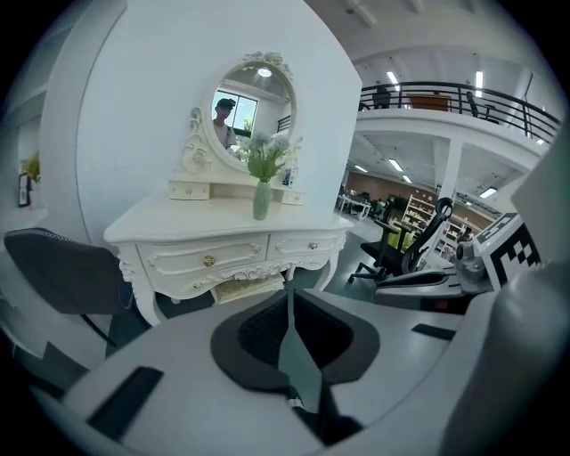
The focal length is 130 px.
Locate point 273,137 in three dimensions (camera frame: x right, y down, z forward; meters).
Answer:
(-0.037, -0.270, 0.367)

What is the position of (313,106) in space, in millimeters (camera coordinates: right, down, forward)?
(182, -772, 689)

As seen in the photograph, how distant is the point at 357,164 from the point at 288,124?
5.383 meters

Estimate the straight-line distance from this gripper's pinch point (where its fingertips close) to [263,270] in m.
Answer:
0.420

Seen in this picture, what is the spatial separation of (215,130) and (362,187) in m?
6.172

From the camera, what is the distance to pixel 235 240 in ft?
1.264

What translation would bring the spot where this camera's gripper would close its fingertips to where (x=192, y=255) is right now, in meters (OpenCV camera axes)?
(-0.257, 0.026, 0.203)

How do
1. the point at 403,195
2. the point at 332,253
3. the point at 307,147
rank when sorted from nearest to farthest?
the point at 332,253
the point at 307,147
the point at 403,195

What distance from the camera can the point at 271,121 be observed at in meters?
0.639

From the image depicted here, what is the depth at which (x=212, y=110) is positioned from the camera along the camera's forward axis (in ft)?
1.506

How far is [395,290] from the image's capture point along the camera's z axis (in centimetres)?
11.7

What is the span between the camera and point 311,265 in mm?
630

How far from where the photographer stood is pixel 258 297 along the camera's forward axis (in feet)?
0.301

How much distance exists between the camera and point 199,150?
1.658 feet

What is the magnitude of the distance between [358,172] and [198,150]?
6.314 meters

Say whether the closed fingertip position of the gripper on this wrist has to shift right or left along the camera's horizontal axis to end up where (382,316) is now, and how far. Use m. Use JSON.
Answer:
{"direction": "right", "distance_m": 0.046}

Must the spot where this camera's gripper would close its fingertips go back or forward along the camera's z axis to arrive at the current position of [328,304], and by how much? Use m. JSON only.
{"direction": "back", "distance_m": 0.031}

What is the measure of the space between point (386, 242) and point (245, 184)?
1216 mm

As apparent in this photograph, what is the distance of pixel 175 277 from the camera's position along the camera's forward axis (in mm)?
303

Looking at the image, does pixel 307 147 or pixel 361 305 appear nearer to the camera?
pixel 361 305

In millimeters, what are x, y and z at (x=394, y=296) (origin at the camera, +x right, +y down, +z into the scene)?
(120, 79, 115)

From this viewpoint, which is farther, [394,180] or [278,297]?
[394,180]

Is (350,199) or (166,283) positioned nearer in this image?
(166,283)

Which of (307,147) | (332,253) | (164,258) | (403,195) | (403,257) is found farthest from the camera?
(403,195)

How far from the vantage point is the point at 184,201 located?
1.523ft

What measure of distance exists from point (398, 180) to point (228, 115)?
6777mm

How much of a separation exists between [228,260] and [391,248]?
1.628 metres
